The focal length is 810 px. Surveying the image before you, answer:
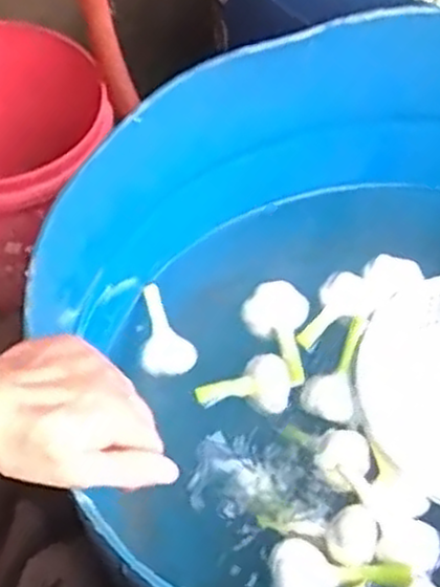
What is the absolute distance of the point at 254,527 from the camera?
664mm

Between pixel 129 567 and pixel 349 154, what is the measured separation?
1.681ft

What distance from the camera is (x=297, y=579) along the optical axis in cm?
63.4

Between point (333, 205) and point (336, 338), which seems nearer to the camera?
point (336, 338)

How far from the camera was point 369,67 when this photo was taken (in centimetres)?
71.0

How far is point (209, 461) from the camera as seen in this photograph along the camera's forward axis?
2.251ft

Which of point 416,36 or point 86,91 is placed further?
point 86,91

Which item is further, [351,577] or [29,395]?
[351,577]

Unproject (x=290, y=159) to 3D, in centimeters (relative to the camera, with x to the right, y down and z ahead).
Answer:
(7.0, -13.1, 80.1)

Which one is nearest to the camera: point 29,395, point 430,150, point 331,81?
point 29,395

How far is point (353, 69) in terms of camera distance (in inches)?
27.87

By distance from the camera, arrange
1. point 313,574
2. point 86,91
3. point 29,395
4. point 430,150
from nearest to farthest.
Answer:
point 29,395 → point 313,574 → point 430,150 → point 86,91

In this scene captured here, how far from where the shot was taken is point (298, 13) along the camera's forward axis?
31.30 inches

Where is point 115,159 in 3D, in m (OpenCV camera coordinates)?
(-0.078, -0.100, 0.617)

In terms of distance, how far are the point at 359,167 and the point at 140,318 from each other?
272mm

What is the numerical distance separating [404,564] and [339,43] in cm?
42.9

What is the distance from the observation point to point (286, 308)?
2.554 feet

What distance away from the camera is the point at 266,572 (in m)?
0.634

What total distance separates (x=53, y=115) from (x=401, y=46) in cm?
43.1

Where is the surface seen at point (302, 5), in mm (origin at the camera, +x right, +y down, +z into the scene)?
(79, -275, 788)

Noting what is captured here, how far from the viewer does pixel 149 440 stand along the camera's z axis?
1.512 feet

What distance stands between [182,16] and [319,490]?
1.179 meters

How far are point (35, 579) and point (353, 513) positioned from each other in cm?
26.5
